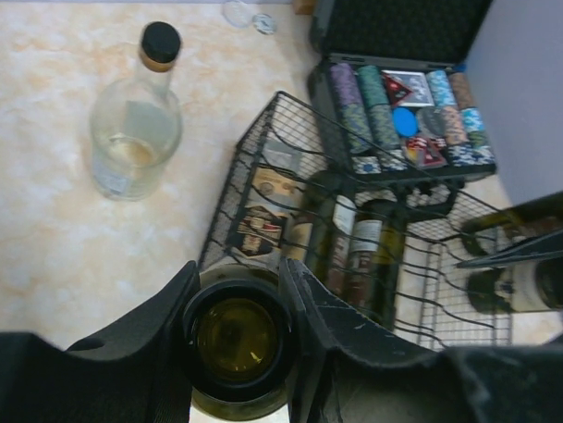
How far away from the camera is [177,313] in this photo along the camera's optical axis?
0.095 m

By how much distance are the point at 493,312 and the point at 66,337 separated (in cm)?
63.0

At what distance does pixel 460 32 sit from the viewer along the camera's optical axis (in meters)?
0.747

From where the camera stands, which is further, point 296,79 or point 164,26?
point 296,79

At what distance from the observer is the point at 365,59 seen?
2.184 feet

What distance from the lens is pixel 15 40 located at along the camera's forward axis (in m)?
0.472

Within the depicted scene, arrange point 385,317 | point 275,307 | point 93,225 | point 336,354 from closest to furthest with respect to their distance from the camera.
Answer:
1. point 336,354
2. point 275,307
3. point 93,225
4. point 385,317

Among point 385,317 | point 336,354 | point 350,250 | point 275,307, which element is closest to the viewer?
point 336,354

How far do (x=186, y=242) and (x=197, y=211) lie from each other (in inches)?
1.78

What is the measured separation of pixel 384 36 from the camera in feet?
2.228

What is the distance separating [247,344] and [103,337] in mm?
41

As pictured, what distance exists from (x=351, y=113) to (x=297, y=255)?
243 mm

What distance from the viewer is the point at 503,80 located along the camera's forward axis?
0.856 m

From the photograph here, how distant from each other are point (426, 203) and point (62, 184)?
1.808 ft

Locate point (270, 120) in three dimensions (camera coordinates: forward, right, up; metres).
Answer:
(0.438, -0.013, 0.099)

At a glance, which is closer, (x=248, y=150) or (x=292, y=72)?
(x=248, y=150)

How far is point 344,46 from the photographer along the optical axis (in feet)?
2.131

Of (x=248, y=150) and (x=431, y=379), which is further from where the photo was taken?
(x=248, y=150)

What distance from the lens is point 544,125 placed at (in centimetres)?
81.4

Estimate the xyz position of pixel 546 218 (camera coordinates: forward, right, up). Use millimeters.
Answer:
(599, 375, -11)

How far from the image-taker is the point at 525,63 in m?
0.814

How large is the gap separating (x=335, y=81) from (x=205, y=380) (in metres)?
0.579

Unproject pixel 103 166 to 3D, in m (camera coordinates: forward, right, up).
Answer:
(0.391, -0.182, 0.046)
